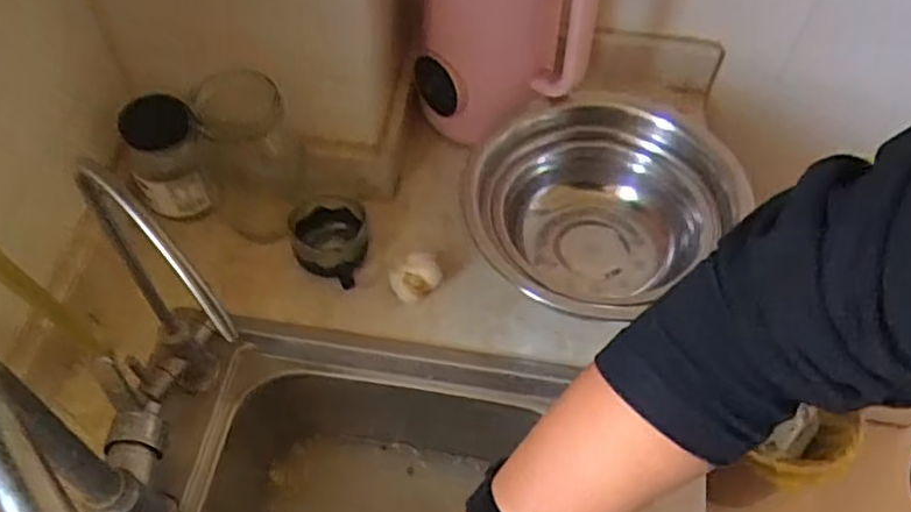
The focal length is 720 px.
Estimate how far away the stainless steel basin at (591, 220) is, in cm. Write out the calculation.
Endpoints: (526, 296), (701, 122)
Actual size ≈ 24.0 cm
Size in pixels = √((701 - 526)² + (296 - 122)²) = 247 px
Distance = focal length · actual size / size in pixels = 720 · 24.0 / 247 = 70.0 cm
